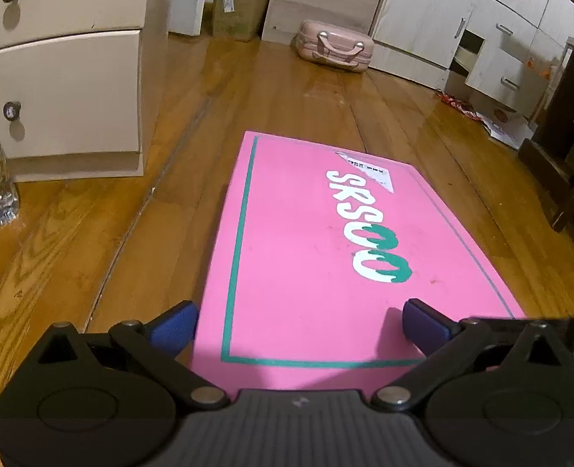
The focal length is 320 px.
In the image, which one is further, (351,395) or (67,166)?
(67,166)

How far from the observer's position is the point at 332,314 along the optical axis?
0.14 metres

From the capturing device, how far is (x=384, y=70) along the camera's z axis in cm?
120.1

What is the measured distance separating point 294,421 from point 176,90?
73.9cm

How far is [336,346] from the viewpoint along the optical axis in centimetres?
12.9

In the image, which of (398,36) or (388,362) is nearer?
(388,362)

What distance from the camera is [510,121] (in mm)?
1198

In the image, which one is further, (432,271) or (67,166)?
(67,166)

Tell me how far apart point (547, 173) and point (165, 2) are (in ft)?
3.70

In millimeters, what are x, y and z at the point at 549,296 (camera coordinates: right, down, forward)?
(469, 115, 416)

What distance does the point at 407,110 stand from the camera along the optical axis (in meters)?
0.89

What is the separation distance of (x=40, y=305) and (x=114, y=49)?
27.8cm

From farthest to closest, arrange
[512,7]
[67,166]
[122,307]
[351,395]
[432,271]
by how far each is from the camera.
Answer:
[512,7]
[67,166]
[122,307]
[432,271]
[351,395]

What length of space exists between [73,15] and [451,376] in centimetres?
40.4

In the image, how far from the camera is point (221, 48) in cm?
97.4

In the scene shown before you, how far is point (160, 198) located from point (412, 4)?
124.2cm

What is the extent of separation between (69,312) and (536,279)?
69.2 cm

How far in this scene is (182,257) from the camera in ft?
1.10

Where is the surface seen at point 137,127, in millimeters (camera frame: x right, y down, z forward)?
(-184, -128, 343)

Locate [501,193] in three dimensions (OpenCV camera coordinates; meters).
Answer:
(0.522, -0.096, 0.643)

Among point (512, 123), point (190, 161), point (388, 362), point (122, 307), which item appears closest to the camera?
point (388, 362)

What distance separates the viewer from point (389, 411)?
2.19 inches

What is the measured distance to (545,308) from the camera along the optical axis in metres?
0.39
